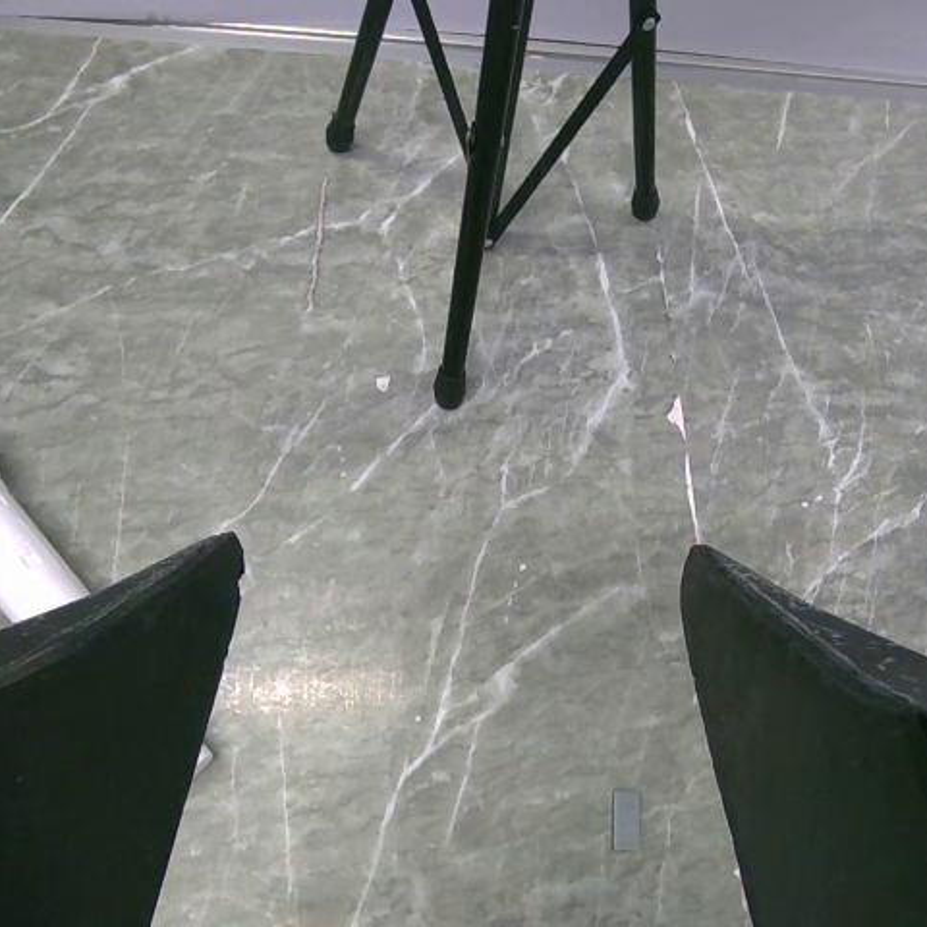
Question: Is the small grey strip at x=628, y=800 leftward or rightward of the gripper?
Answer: right

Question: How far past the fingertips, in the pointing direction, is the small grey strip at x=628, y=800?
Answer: 2.8 cm

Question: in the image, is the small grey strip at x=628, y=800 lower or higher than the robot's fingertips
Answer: lower

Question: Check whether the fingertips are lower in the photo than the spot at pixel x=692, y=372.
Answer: yes

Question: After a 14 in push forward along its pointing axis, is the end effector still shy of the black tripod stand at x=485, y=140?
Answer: no

